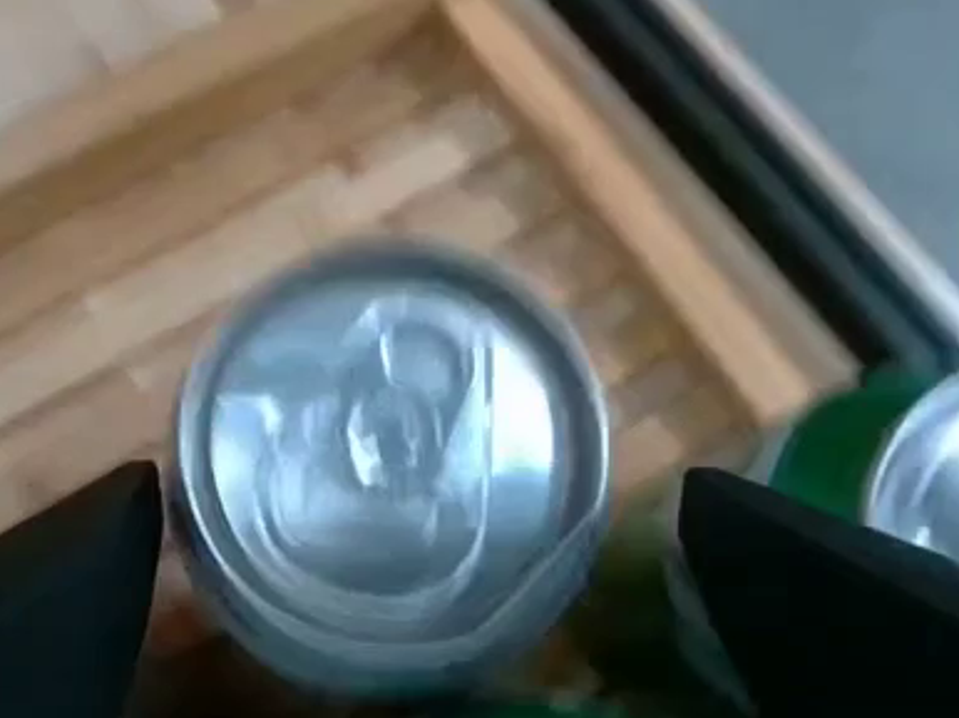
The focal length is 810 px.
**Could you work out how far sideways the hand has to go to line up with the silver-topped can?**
Left 8 millimetres

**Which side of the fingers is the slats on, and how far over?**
Left 67 millimetres

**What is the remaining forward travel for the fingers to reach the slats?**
141 millimetres

